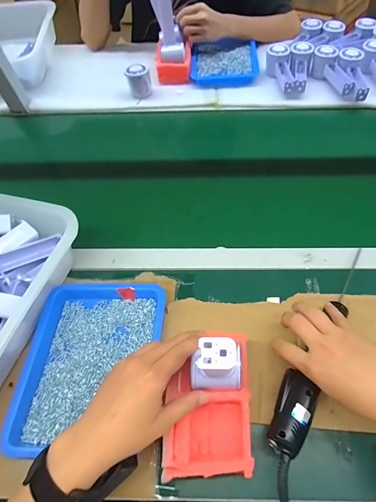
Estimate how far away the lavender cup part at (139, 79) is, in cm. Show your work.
Edges: (138, 63), (138, 99)
Physical span ≈ 8.9 cm
Apparent span = 99 - 63 = 36 px
Focal length ≈ 310 px
Distance from the camera = focal length * physical span / apparent span = 310 * 8.9 / 36 = 76.6 cm
